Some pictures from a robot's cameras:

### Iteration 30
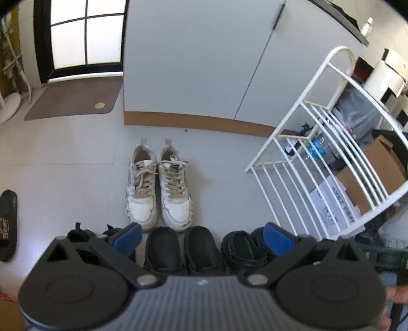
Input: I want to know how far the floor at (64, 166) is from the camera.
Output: The floor at (64, 166) sits about 58.7 cm away.

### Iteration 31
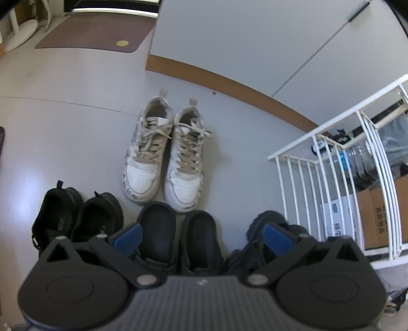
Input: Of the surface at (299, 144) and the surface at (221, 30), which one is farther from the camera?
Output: the surface at (299, 144)
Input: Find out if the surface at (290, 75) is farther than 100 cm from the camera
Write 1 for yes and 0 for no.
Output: 0
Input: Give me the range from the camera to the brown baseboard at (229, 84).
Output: About 64.0 cm from the camera.
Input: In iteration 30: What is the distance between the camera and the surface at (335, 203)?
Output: Around 64.2 cm.
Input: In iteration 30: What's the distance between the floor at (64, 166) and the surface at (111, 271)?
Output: 73.6 cm

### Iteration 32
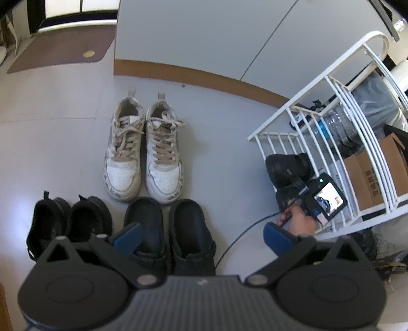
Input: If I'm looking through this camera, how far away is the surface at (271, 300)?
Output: About 4.6 cm.
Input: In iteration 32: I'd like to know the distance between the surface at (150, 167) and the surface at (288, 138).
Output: The distance is about 58.9 cm.
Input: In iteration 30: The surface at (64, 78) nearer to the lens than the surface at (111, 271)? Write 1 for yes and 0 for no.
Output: 0
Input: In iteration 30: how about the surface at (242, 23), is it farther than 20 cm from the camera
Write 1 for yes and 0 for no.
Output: 1
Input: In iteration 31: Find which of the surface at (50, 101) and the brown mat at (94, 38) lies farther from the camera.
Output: Farther: the brown mat at (94, 38)
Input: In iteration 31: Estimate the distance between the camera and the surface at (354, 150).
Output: It's 66.7 cm away.
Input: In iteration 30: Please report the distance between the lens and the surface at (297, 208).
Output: Roughly 73.9 cm from the viewpoint.
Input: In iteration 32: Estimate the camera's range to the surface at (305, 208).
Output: 34.8 cm or so.
